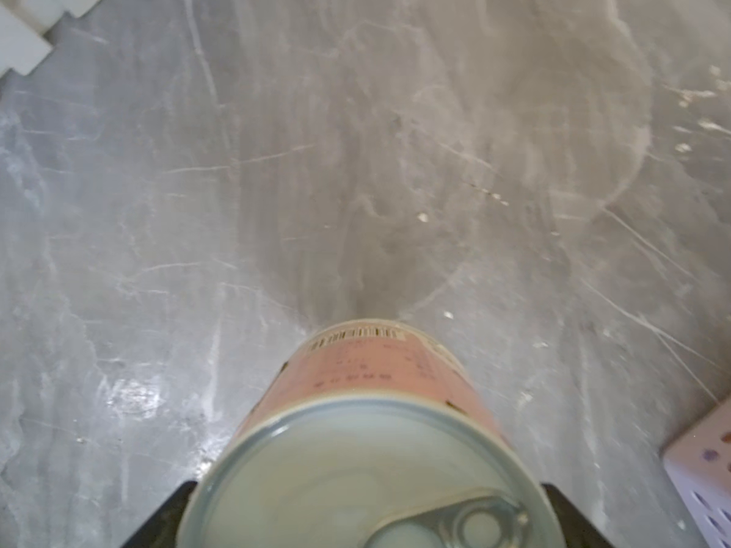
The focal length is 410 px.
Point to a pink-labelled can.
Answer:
(372, 528)

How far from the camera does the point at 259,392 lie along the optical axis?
0.671ft

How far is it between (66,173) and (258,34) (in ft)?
0.369

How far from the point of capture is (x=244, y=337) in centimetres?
20.4

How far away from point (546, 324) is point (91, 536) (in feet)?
0.821

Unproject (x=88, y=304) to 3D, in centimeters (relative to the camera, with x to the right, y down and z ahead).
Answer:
(-13.3, 1.4, 19.4)

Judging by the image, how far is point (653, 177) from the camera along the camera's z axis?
23.4cm

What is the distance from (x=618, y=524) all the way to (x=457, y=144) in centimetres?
21.7

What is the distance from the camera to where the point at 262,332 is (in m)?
0.205

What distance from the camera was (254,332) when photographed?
20.4 centimetres

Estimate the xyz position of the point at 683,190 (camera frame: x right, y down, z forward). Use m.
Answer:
(0.182, -0.045, 0.237)

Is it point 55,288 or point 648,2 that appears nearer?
point 55,288

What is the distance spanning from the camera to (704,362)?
238 millimetres

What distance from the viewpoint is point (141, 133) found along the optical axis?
0.198 metres

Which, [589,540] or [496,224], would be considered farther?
[496,224]

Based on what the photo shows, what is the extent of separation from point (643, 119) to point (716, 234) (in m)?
0.076

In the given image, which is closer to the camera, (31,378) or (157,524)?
(157,524)

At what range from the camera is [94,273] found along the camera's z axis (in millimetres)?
194
